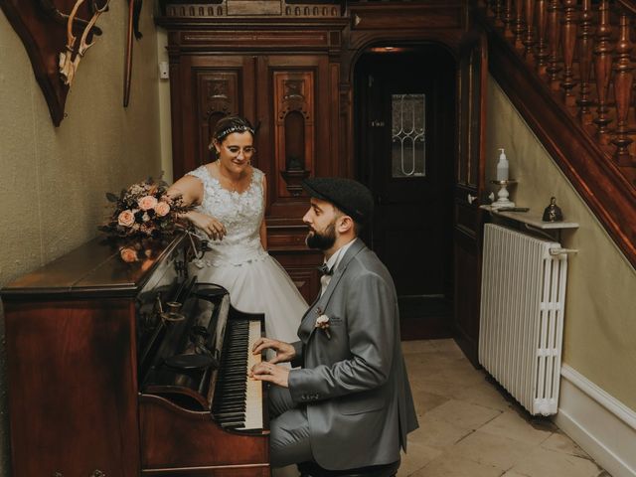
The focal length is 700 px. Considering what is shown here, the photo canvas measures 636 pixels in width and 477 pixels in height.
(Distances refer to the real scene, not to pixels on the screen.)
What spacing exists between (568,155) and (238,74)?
256 cm

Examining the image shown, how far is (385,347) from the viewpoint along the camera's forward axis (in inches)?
85.0

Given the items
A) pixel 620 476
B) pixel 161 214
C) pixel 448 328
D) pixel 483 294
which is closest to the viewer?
pixel 161 214

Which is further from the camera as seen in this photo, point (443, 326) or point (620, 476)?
point (443, 326)

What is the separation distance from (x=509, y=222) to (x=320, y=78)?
1.76m

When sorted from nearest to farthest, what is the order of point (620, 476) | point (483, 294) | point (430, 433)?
point (620, 476)
point (430, 433)
point (483, 294)

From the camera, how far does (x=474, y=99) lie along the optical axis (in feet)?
16.8

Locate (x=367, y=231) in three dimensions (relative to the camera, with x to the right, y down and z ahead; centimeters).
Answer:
(49, -7, 700)

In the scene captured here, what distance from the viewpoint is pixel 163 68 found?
5.20 meters

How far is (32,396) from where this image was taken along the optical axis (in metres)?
1.82

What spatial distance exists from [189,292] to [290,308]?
794 mm

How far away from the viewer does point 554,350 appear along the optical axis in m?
3.98

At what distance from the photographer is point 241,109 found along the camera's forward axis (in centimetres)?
527

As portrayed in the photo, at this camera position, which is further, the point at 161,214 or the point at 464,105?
the point at 464,105

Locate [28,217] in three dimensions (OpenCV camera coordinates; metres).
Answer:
(-0.93, -0.07, 2.24)

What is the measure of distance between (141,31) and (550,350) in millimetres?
3154

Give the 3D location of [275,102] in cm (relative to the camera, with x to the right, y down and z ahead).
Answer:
(-32, -102, 528)

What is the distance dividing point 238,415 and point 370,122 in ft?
17.0

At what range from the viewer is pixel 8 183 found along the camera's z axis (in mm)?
2084

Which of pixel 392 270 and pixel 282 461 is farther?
pixel 392 270

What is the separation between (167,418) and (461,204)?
4.04 m

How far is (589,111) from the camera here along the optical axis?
3684mm

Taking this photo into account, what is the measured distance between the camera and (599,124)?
3504 millimetres
